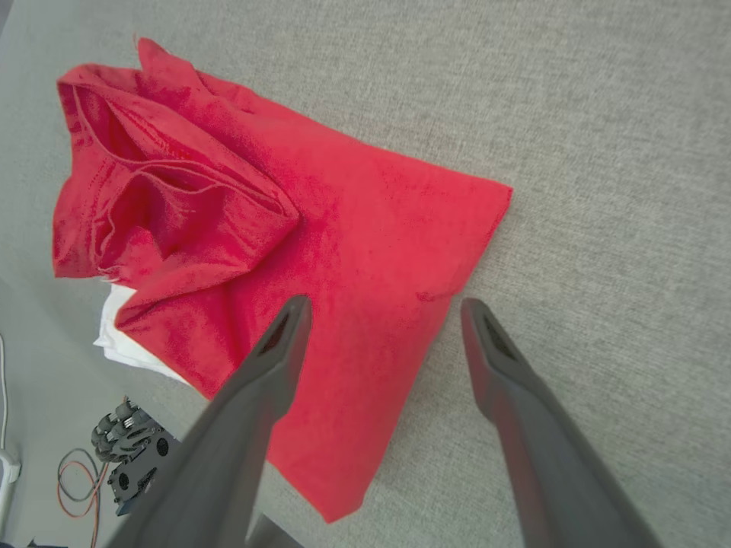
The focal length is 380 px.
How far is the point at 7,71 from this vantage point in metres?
0.382

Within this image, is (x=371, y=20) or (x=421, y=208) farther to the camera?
(x=371, y=20)

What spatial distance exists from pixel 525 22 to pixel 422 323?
0.132m

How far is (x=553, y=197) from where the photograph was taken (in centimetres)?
14.3

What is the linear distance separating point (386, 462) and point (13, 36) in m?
0.565

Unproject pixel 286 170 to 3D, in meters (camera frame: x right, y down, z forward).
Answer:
(-0.034, -0.045, 0.163)

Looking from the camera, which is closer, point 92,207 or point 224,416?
point 224,416

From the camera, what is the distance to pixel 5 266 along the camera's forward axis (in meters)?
0.379

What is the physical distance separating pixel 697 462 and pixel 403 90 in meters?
0.185

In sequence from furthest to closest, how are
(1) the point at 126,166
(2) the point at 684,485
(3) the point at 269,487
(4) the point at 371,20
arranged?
1. (3) the point at 269,487
2. (4) the point at 371,20
3. (1) the point at 126,166
4. (2) the point at 684,485

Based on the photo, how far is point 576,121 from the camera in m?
0.141

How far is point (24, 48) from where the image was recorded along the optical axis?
36.5 cm

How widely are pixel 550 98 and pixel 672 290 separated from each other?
3.34 inches

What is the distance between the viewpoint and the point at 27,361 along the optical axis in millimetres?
1041

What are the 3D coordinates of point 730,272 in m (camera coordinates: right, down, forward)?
(0.122, 0.000, 0.119)

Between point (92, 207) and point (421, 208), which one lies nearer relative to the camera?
point (421, 208)

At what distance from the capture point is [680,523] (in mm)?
124

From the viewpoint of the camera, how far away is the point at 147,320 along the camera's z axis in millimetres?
158

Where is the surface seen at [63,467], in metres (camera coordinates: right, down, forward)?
(-0.746, 0.479, 0.904)

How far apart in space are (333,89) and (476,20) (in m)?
0.073

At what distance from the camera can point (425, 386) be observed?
0.539 ft

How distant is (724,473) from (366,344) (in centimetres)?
13.2

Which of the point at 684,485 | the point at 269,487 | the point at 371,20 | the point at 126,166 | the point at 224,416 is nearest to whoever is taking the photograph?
the point at 224,416
